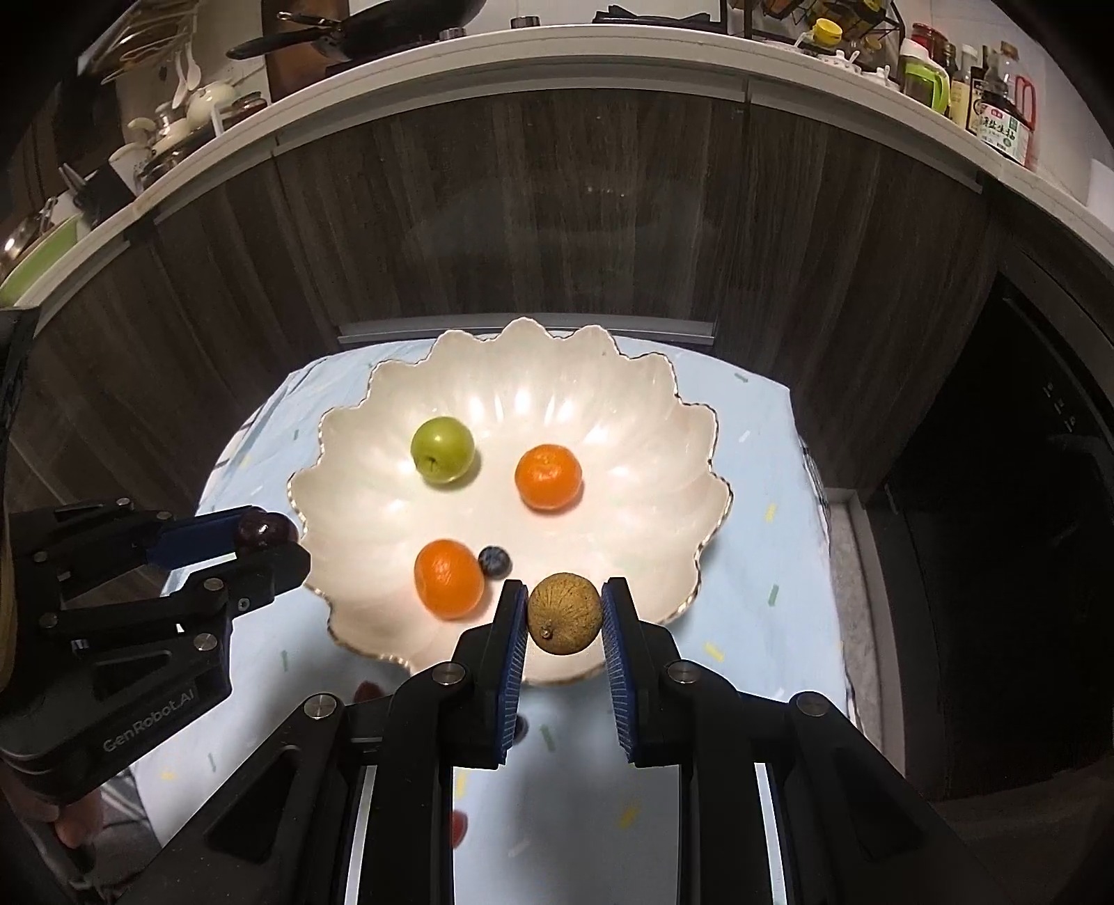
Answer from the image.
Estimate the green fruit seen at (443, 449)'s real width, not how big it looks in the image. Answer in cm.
About 4.7 cm
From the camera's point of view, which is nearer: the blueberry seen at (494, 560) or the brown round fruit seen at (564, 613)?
The brown round fruit
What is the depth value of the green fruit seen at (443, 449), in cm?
About 29.5 cm
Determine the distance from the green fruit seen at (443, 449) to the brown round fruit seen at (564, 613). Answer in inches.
About 8.4 in
